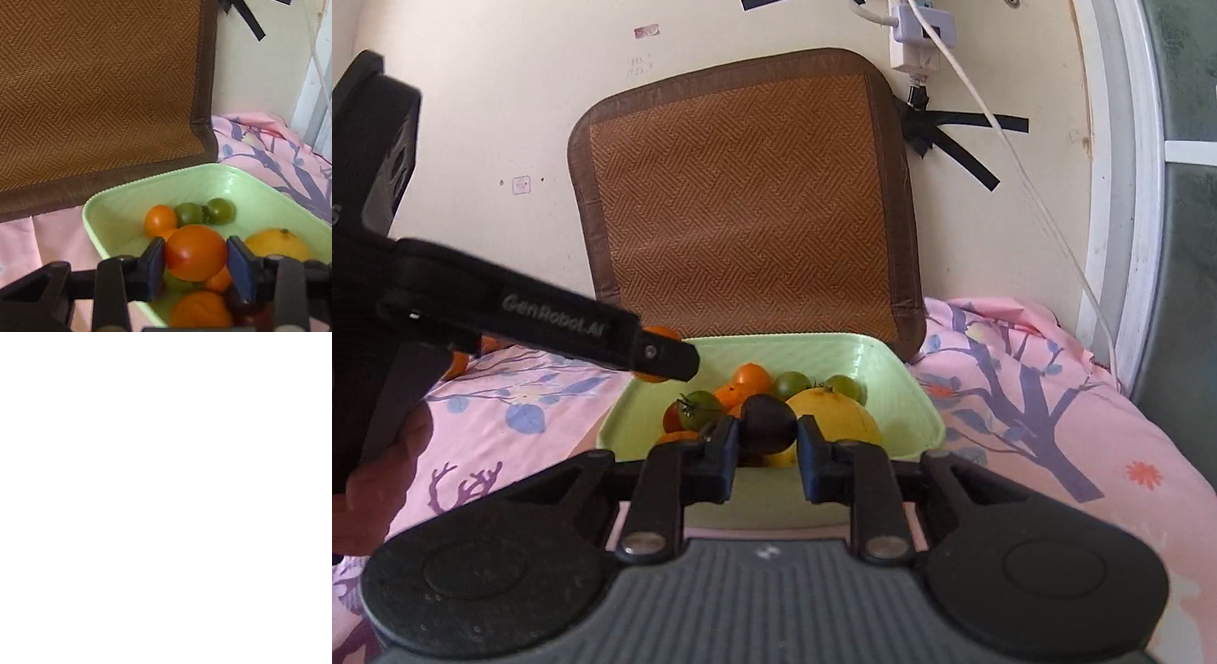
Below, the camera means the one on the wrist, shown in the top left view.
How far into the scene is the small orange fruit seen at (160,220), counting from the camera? Depth: 0.249 metres.
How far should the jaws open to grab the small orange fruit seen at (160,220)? Roughly 0.030 metres.
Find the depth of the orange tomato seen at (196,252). Estimated at 0.136 metres.
